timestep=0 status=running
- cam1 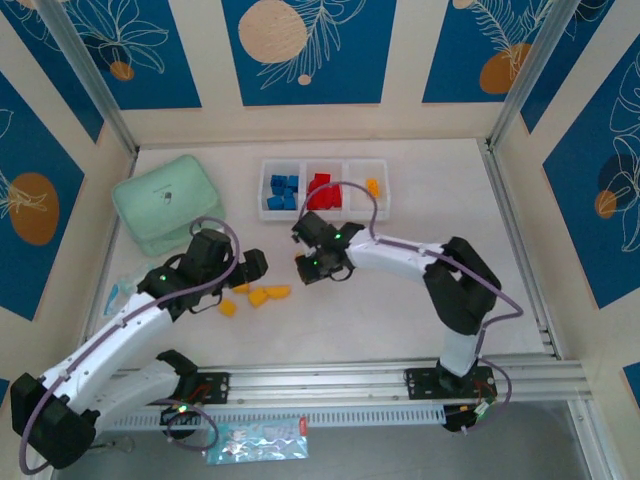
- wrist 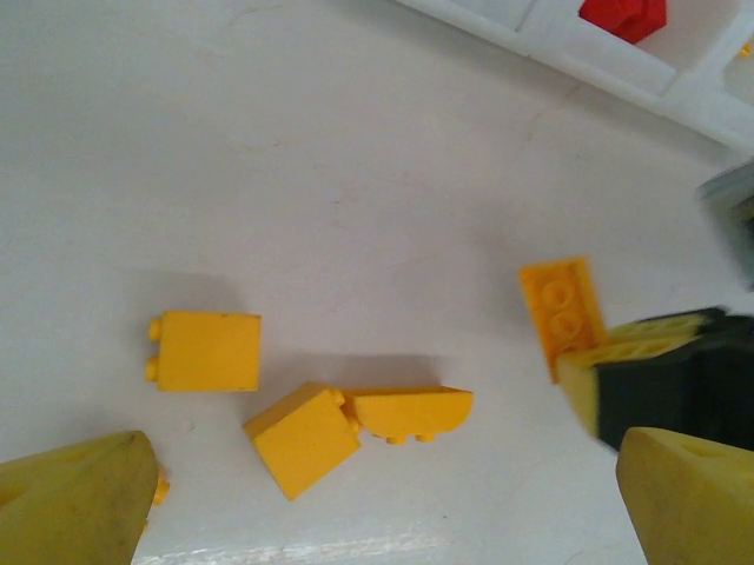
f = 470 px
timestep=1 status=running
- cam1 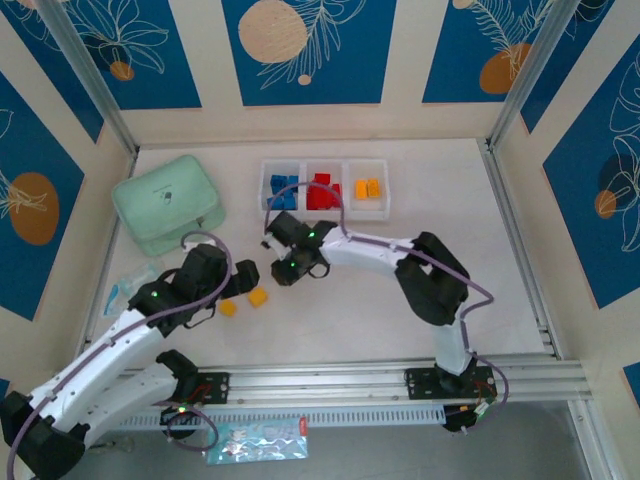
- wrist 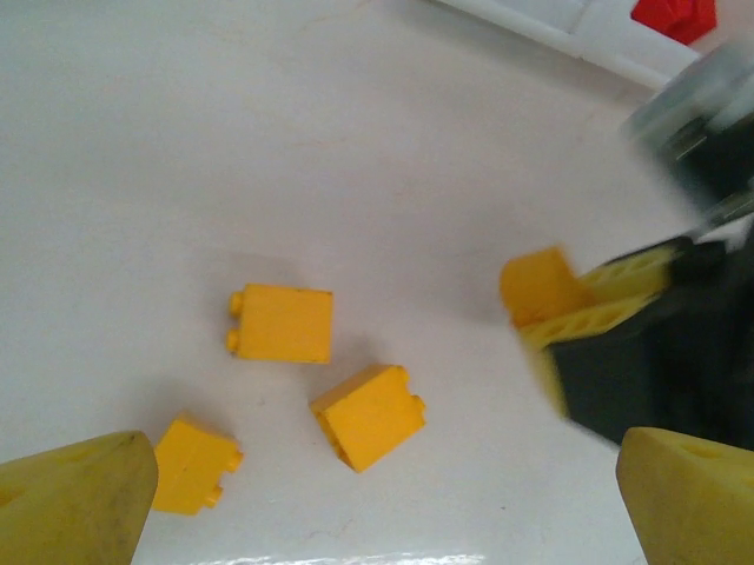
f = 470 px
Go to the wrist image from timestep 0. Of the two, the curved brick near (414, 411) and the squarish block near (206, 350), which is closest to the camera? squarish block
